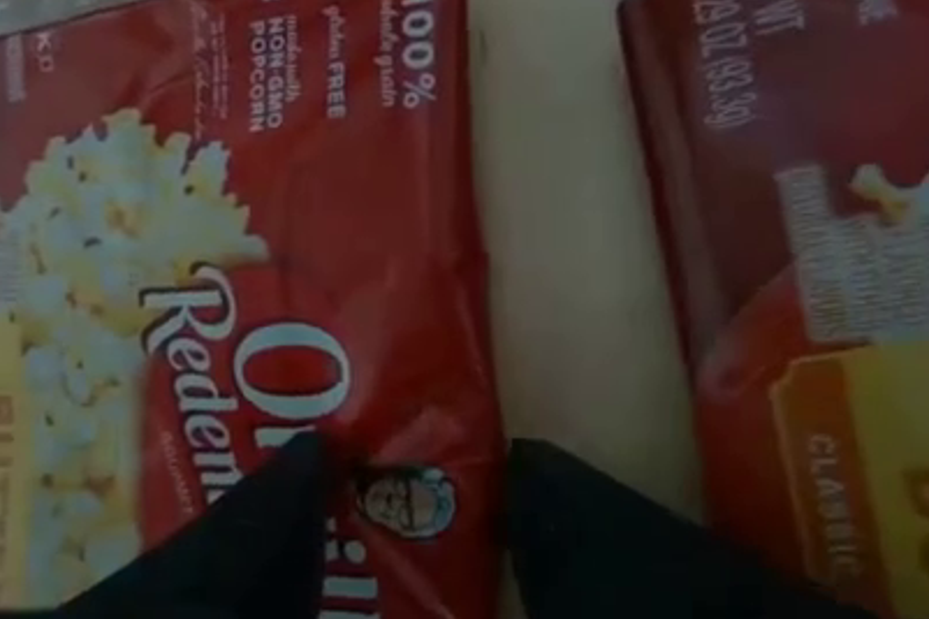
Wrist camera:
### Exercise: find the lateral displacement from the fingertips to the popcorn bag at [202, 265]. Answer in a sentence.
The left-right offset of the popcorn bag at [202, 265] with respect to the end effector is 3.3 centimetres to the left.

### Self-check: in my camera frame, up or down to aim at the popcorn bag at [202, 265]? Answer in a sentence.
Per the wrist feed, pointing the jaws at the popcorn bag at [202, 265] needs a move up.

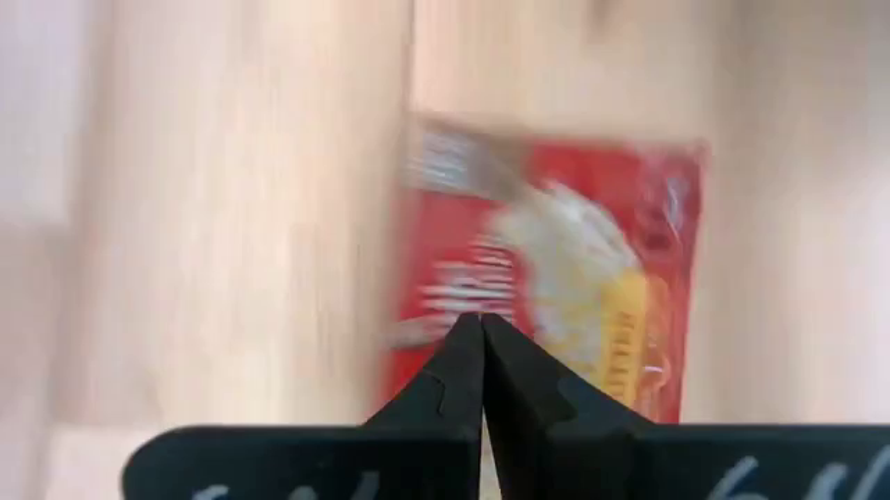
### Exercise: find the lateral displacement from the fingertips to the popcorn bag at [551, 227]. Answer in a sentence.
The left-right offset of the popcorn bag at [551, 227] with respect to the end effector is 2.9 centimetres to the right.

